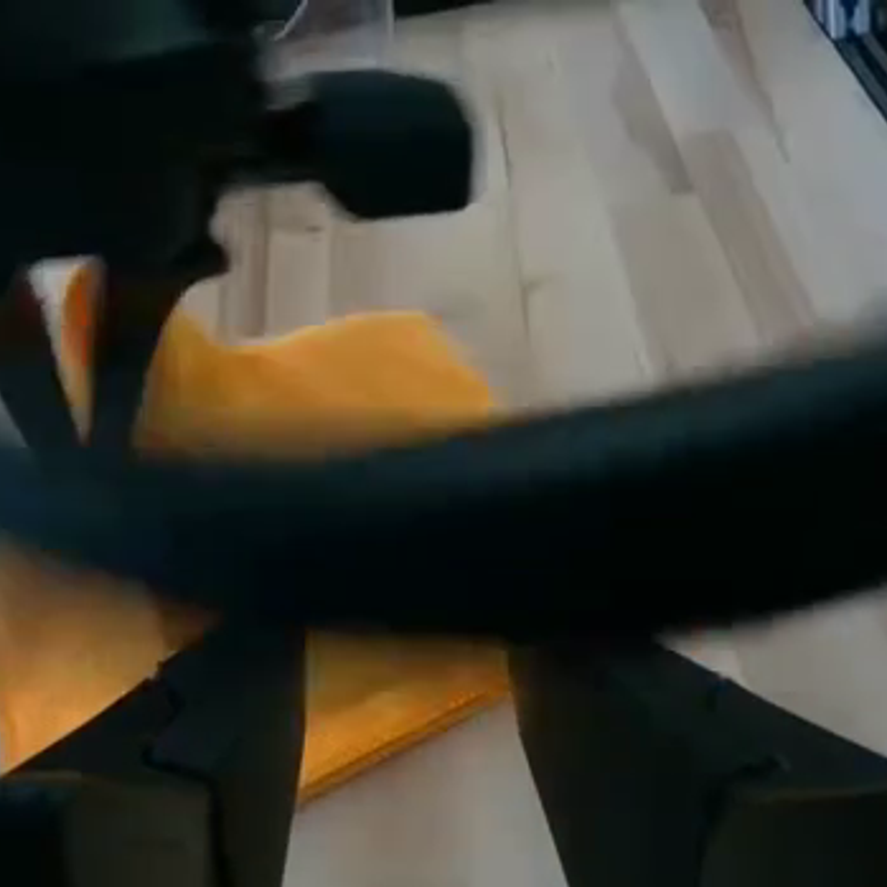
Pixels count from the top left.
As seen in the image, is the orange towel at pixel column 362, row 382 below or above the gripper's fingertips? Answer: Above
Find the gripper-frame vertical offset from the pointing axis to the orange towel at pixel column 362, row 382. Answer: 0.027m down
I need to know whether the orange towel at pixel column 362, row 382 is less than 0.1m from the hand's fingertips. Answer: No
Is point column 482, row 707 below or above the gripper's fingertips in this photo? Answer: Below
